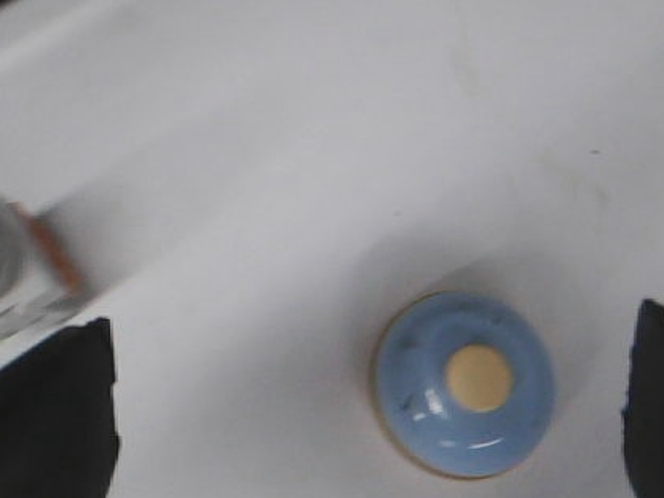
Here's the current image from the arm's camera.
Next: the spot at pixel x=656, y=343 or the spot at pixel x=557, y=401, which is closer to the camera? spot at pixel x=656, y=343
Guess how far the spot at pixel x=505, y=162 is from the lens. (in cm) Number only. 28.8
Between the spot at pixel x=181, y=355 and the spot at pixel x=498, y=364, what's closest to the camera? spot at pixel x=498, y=364
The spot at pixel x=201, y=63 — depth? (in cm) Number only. 29.3
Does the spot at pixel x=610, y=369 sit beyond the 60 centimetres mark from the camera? No
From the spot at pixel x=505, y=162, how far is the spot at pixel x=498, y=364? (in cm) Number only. 8.7
